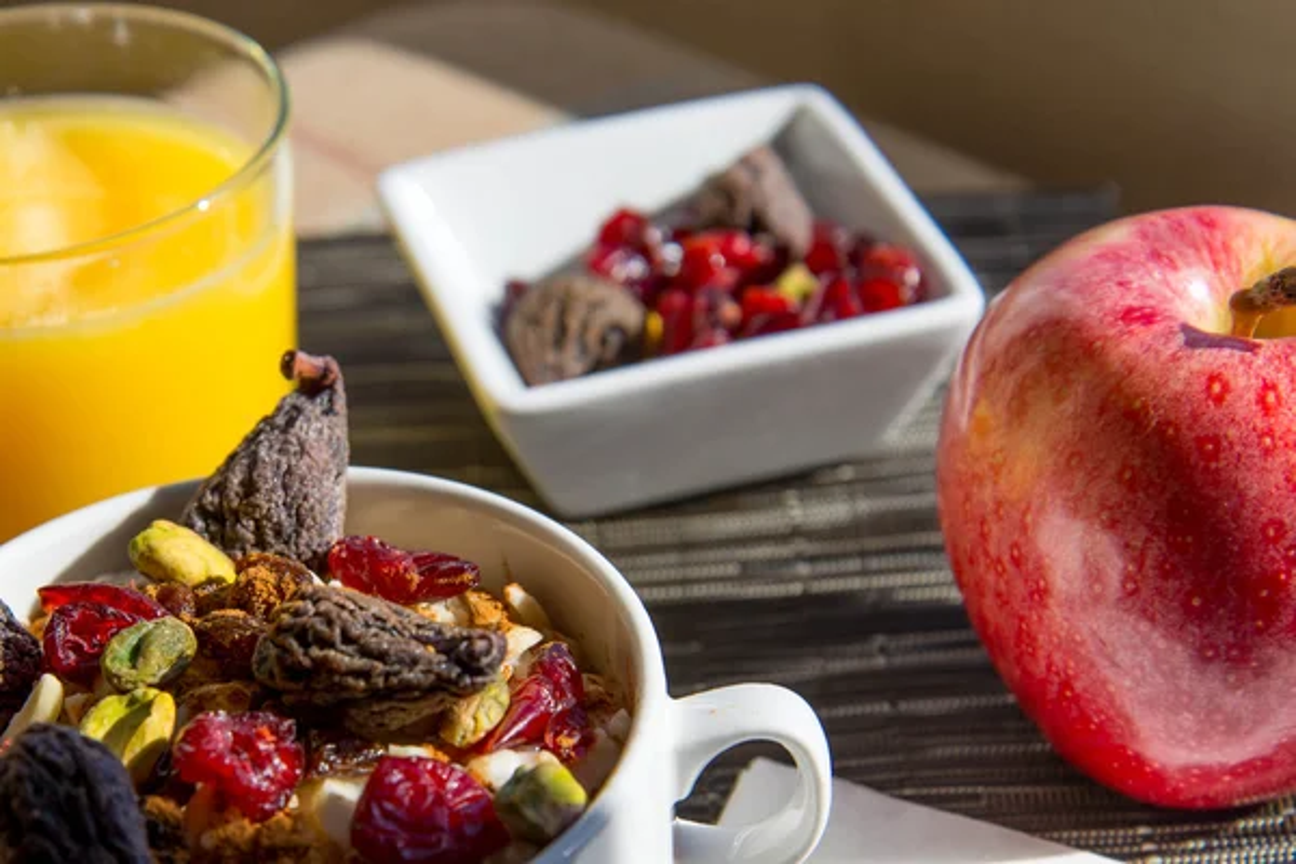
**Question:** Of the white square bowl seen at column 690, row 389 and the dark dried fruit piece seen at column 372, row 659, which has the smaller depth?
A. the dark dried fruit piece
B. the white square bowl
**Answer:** A.

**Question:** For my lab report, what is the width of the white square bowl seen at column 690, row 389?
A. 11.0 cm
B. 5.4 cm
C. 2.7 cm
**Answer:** A.

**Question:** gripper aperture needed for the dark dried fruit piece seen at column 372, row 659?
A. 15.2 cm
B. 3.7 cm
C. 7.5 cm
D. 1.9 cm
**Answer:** D.

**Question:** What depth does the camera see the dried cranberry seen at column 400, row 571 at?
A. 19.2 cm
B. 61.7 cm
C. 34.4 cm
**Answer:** C.

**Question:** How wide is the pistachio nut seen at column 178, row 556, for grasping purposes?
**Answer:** 0.8 cm

